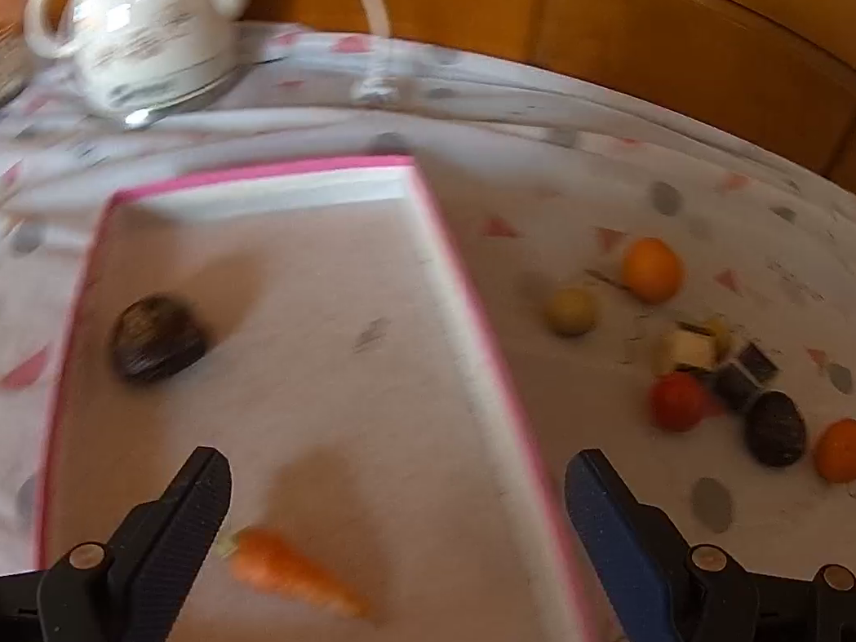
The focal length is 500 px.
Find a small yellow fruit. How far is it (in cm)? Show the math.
Position in the image: (570, 308)
Opposite edges: (570, 286), (570, 336)
Apparent size = 336 - 286 = 50 px
True size: about 2.6 cm
Distance from the camera = focal length * true size / apparent size = 500 * 2.6 / 50 = 26.0 cm
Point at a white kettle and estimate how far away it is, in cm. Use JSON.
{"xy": [148, 39], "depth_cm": 31.9}
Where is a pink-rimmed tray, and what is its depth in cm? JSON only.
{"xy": [352, 389], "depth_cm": 22.2}
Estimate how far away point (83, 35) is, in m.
0.312
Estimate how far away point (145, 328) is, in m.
0.203
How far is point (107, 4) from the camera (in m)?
0.294
